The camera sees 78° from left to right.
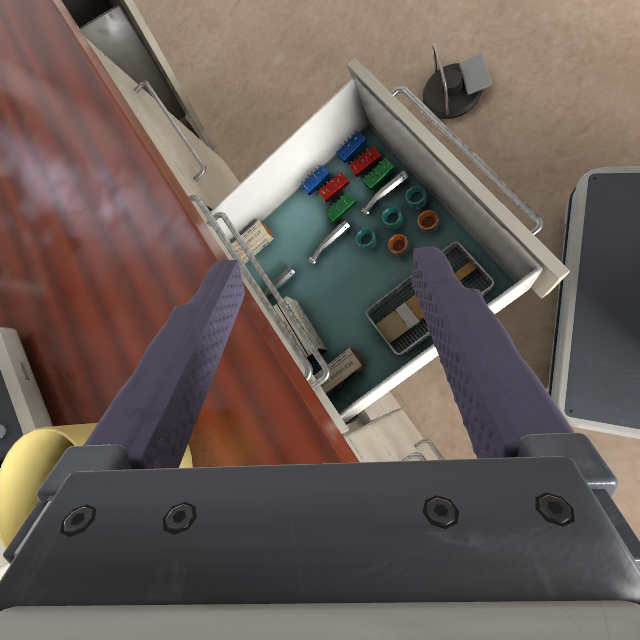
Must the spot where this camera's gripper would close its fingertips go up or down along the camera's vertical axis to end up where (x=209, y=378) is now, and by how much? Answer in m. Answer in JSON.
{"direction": "down", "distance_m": 0.038}

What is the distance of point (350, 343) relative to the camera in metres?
0.74

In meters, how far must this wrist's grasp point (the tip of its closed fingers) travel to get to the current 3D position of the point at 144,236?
0.34

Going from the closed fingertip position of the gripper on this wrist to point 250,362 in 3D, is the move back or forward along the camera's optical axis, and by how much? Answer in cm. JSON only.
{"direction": "forward", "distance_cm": 19.8}

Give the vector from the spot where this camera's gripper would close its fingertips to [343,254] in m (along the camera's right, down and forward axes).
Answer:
(0.043, -0.107, 0.603)

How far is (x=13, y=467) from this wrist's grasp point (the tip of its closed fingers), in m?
0.31

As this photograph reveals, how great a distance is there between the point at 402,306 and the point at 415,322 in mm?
37

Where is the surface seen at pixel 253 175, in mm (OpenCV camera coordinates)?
(-122, -264, 726)

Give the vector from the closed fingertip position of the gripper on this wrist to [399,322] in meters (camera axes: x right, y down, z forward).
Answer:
(0.137, 0.025, 0.531)

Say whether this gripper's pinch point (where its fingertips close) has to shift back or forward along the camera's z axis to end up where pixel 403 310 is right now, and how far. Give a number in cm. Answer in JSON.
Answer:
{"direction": "forward", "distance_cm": 53.1}

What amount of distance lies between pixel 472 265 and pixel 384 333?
18.7cm

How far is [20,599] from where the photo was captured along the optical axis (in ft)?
0.16

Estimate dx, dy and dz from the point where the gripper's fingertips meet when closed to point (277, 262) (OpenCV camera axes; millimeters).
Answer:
(-90, -99, 652)

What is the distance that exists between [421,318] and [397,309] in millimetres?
45

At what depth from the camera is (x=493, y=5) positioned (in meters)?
1.21

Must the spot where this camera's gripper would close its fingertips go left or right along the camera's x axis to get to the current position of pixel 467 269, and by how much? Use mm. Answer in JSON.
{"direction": "right", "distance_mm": 247}

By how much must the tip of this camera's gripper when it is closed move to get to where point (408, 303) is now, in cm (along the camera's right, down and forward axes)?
(15.3, -0.9, 53.0)

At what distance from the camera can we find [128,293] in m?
0.43

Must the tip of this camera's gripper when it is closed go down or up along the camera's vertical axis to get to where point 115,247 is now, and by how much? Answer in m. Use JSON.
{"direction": "up", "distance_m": 0.061}

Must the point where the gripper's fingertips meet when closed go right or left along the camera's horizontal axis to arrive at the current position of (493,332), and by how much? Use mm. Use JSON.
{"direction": "right", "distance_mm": 44}
